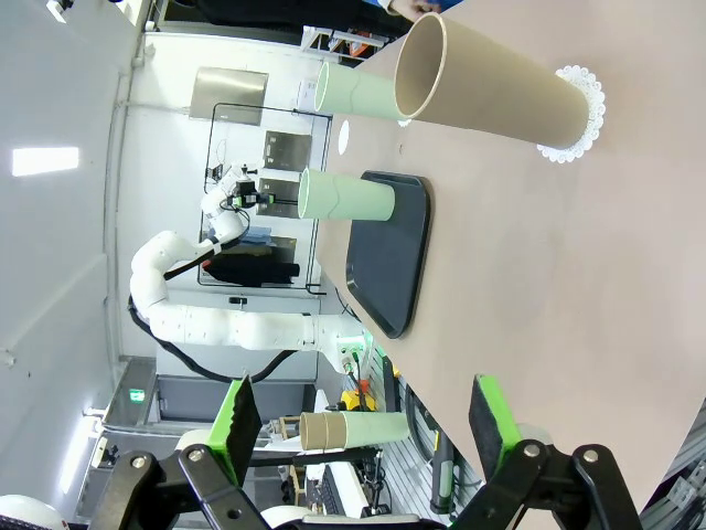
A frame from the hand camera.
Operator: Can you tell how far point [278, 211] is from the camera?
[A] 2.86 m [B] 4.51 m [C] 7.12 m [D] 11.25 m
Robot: [B] 4.51 m
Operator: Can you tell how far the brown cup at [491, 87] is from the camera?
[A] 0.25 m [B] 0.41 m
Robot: [A] 0.25 m
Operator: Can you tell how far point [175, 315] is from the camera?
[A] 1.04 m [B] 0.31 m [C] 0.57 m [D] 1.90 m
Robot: [A] 1.04 m
